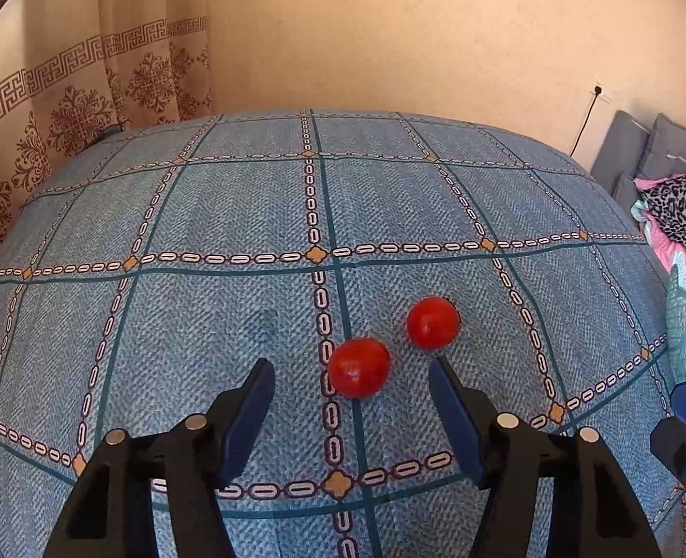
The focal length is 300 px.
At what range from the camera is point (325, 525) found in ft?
0.301

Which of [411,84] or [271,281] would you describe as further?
[411,84]

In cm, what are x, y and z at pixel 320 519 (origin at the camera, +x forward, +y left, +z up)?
(9.3, 1.0, -9.9)

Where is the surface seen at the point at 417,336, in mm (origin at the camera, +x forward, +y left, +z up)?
(141, -37, -28)

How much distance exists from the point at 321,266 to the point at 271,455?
10.9 centimetres

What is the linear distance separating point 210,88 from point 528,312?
1.062 meters

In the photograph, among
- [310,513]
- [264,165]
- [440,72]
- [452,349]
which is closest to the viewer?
[310,513]

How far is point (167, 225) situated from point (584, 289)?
0.320 m

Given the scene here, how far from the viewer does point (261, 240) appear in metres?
0.186

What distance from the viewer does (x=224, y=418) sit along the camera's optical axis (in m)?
0.075

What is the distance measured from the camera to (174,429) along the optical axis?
0.218 feet

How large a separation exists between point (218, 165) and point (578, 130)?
4.722ft

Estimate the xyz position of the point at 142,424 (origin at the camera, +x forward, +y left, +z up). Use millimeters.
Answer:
(104, 95, -67)

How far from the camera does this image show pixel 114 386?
110 millimetres

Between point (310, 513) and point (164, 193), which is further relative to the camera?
point (164, 193)

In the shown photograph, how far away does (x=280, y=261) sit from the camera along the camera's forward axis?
0.178 meters

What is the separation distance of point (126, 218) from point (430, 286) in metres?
0.229

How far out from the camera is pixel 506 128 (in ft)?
3.091

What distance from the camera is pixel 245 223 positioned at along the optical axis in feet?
0.638

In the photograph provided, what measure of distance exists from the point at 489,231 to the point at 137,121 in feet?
2.251

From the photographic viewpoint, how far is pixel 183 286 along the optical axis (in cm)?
15.6

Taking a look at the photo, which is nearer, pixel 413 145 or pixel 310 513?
pixel 310 513

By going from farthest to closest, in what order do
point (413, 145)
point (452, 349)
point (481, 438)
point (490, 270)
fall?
1. point (413, 145)
2. point (490, 270)
3. point (452, 349)
4. point (481, 438)
